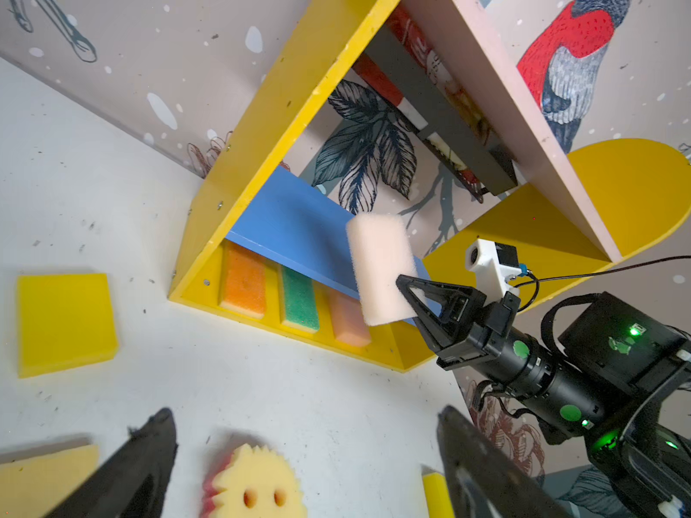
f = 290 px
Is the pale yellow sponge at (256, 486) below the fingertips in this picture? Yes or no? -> Yes.
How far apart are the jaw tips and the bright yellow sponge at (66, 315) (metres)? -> approx 0.291 m
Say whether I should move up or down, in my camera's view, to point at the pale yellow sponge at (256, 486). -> Direction: down.
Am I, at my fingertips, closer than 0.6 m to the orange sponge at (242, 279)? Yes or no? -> yes
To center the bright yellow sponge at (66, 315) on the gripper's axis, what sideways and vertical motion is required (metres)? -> Shift 0.224 m left and 0.087 m down.
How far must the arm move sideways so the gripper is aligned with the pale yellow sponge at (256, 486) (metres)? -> Just about 0.046 m left.
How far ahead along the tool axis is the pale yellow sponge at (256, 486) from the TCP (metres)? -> 0.099 m or so.
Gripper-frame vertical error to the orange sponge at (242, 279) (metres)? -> Move 0.143 m down.
